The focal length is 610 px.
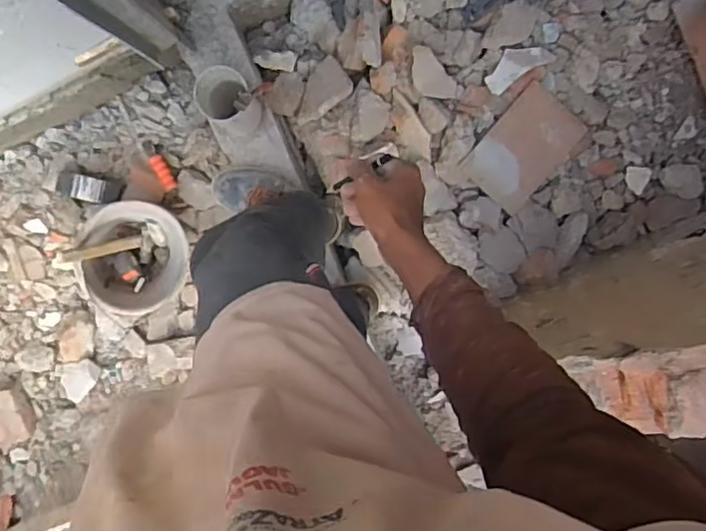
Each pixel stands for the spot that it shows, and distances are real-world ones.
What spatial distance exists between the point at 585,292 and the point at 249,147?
74.2 cm

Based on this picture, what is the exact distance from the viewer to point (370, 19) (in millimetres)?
1190

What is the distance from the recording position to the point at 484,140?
129.8cm

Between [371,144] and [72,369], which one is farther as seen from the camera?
[72,369]

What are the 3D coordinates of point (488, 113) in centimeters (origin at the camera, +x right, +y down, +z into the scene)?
(28.9, -32.5, 129.7)

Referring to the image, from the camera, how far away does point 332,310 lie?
49.9 centimetres

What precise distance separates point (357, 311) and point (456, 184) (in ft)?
1.248

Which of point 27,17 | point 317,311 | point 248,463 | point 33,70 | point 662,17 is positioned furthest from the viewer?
point 662,17

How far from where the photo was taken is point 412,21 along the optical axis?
1264 mm

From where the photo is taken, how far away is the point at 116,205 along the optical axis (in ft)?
4.409

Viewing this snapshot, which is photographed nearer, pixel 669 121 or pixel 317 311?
pixel 317 311

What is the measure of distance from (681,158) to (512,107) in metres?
0.373

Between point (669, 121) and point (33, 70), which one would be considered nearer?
point (33, 70)

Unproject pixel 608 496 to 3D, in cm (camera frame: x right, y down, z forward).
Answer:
(11.8, 10.7, 28.0)

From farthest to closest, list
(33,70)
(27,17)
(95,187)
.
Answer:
(95,187), (33,70), (27,17)

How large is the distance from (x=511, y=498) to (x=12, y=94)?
118.6cm

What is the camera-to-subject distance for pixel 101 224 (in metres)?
1.317

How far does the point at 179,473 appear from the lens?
383mm

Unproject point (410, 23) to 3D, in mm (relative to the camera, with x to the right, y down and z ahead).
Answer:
(120, -505, 1266)

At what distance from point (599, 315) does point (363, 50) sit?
676 millimetres

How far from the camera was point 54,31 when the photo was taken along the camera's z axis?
97.7 centimetres

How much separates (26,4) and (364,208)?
63.8 centimetres

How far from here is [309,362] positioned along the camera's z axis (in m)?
0.436
